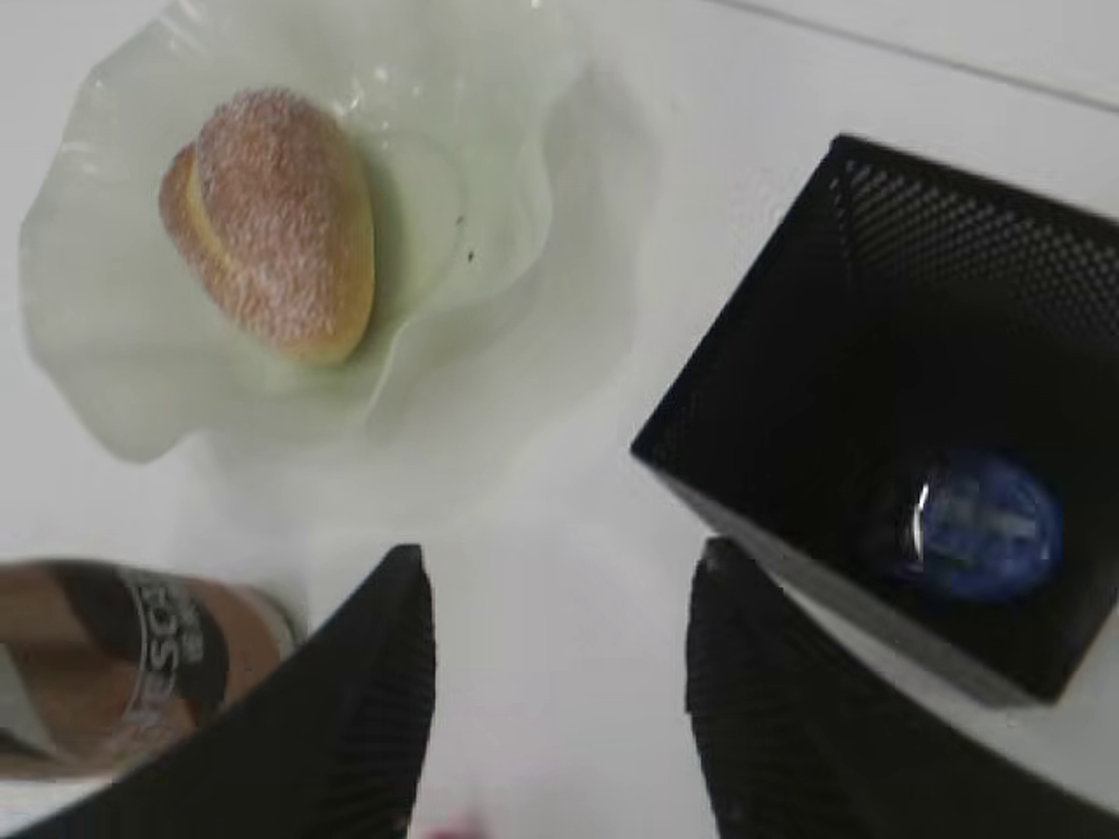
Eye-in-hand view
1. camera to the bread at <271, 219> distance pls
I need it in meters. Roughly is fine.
0.28 m.
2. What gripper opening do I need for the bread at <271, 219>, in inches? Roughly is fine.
3 in.
